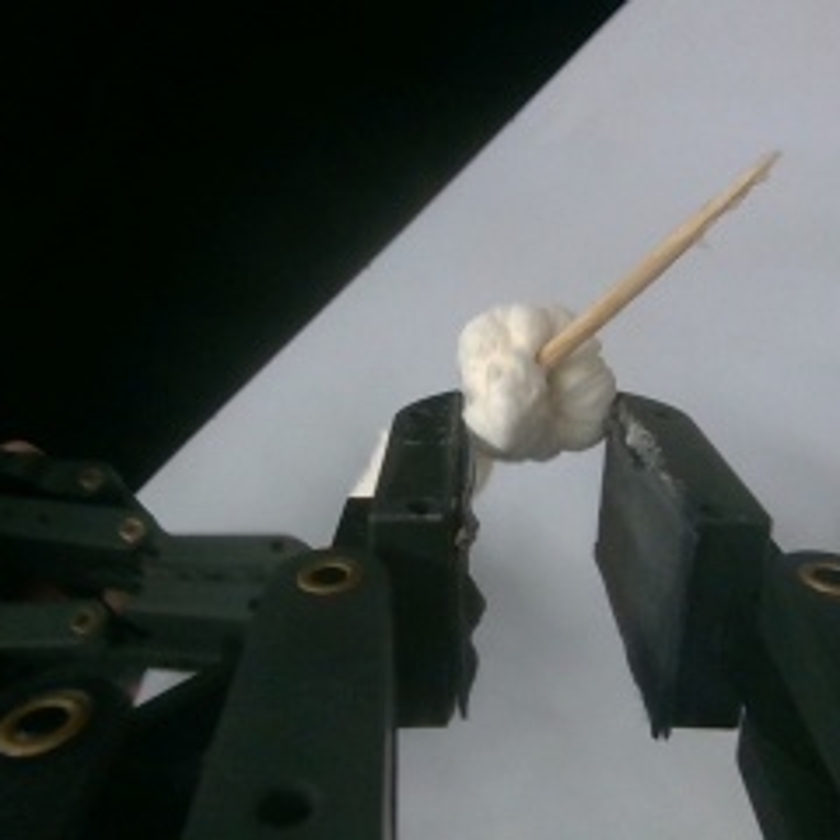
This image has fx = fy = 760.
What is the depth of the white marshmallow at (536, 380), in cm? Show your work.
Physical span ≈ 2.0 cm
Edges: (463, 390), (609, 371)
Span in the image = √((609 − 463)² + (390 − 371)²) = 147 px
Distance = focal length × physical span / span in the image = 760 × 2.0 / 147 = 10.3 cm
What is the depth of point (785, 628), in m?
0.066
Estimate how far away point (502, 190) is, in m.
0.412
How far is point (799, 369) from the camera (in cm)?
23.2
